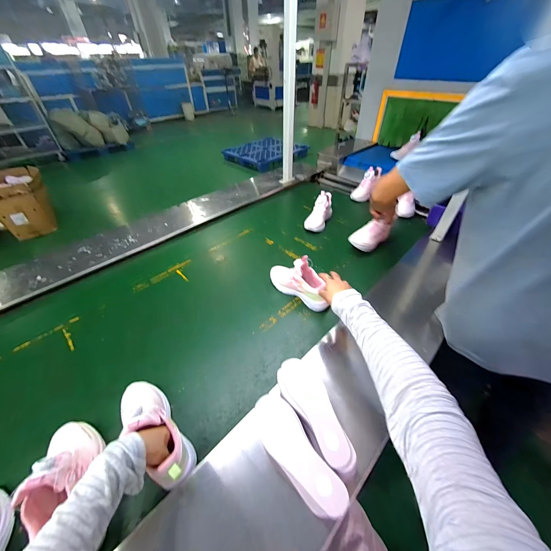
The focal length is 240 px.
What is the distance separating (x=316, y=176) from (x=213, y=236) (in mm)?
907

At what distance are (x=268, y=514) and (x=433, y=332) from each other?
1.991 feet

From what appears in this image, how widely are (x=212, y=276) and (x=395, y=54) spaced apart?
164.8 centimetres

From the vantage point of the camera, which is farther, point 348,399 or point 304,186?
point 304,186

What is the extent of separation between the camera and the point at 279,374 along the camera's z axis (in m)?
0.54

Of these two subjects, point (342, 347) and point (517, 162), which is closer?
point (517, 162)

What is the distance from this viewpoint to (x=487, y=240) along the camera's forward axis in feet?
1.59

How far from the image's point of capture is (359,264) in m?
0.92

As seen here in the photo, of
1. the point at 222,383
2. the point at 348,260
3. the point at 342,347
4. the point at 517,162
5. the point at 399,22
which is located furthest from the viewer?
the point at 399,22

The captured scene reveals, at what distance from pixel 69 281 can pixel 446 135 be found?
112.0cm

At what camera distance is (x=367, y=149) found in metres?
1.56

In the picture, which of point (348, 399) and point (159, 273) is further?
point (159, 273)

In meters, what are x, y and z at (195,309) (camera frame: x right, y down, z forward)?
(-0.264, 0.114, 0.801)

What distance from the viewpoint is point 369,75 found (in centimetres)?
155.3

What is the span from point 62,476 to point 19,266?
84.1cm

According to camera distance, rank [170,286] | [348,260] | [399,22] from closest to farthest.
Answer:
[170,286], [348,260], [399,22]

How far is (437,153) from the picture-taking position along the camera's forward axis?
0.47m

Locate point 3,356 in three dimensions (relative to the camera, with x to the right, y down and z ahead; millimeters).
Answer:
(-741, 221, 658)

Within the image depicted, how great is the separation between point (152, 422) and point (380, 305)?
0.68 meters

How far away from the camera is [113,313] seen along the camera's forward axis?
0.77 m

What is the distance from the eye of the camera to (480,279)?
0.51 m

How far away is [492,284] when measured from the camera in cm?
49.5

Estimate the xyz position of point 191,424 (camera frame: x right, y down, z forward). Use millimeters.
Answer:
(-187, 333, 538)
